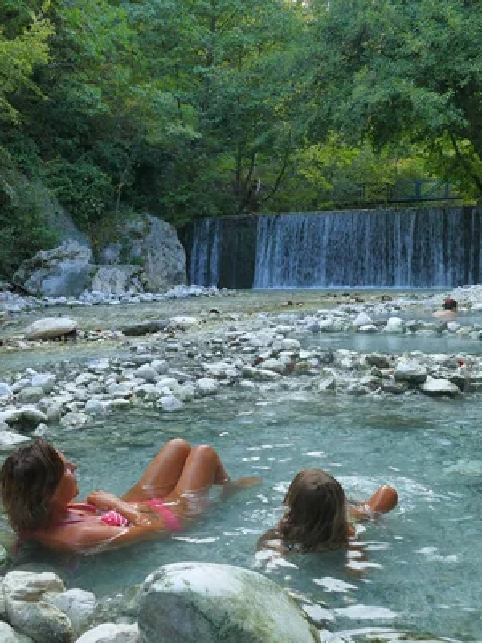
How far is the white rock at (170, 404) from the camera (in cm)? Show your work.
Edge pixels: (156, 403), (183, 403)
Actual span ≈ 18.8 cm
Span in pixels = 183 − 156 = 27 px
Focal length ≈ 660 px
Distance = focal length × actual span ÷ span in pixels = 660 × 18.8 ÷ 27 = 459.6 cm
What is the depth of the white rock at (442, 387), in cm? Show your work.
Edge pixels: (419, 385), (460, 392)
Actual span ≈ 28.2 cm
Span in pixels = √((460 − 419)² + (392 − 385)²) = 42 px
Distance = focal length × actual span ÷ span in pixels = 660 × 28.2 ÷ 42 = 443.1 cm
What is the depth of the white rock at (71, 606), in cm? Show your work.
Edge pixels: (51, 593), (82, 633)
Actual span ≈ 13.7 cm
Span in pixels = √((82 − 51)² + (633 − 593)²) = 51 px
Distance = focal length × actual span ÷ span in pixels = 660 × 13.7 ÷ 51 = 177.3 cm
